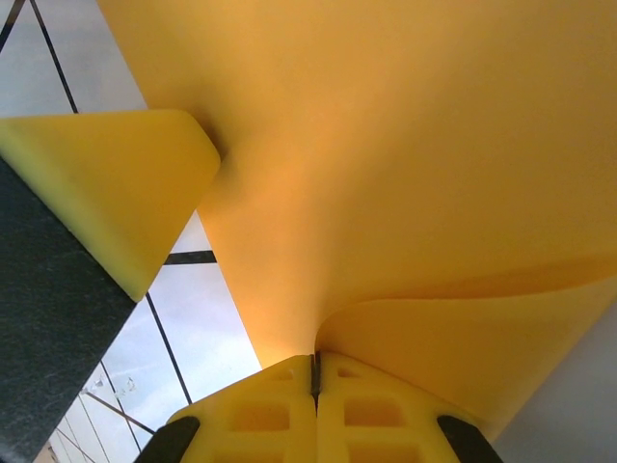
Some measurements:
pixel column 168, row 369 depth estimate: 16.4 cm
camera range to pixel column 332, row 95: 6.9 cm
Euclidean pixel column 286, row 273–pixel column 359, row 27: 5.6 cm
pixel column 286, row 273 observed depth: 9.4 cm
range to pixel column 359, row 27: 6.2 cm
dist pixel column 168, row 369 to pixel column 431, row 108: 15.3 cm
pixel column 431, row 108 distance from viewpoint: 5.9 cm
